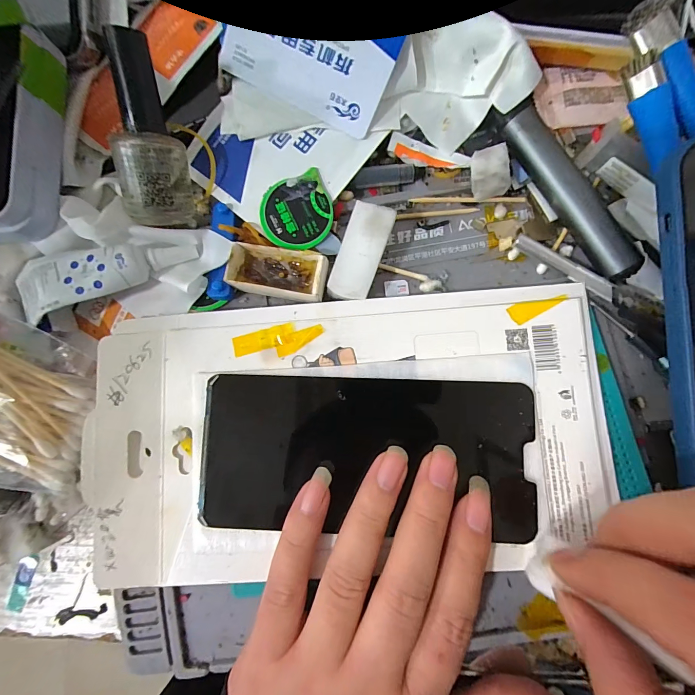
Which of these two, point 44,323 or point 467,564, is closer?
point 467,564

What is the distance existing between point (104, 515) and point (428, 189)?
0.227m

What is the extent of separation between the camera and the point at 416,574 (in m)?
0.130

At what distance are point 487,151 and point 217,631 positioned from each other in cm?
26.8

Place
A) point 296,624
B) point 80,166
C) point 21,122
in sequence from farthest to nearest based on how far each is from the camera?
point 80,166, point 21,122, point 296,624

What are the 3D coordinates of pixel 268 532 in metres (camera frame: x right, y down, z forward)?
(-0.037, 0.086, 0.156)

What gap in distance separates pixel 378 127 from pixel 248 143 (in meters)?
0.069

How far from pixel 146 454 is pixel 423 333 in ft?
0.482

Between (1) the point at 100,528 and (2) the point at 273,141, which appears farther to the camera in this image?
(2) the point at 273,141

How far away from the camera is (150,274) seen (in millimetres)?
173

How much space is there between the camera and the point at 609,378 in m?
0.160

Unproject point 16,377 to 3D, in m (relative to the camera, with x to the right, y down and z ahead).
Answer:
(-0.155, 0.014, 0.156)

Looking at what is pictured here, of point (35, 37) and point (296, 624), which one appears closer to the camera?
point (296, 624)

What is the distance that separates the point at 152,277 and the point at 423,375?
0.148 m

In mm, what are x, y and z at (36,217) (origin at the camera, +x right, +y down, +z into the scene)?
(-147, -62, 158)

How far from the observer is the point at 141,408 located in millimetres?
164

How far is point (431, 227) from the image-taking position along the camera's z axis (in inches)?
7.14

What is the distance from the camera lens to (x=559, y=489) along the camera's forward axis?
0.496ft

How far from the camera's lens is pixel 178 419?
16.5 cm

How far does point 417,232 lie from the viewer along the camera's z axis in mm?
182

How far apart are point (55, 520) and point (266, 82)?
23.7cm

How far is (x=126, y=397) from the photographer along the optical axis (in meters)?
0.163

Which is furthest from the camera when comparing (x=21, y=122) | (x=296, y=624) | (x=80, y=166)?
(x=80, y=166)
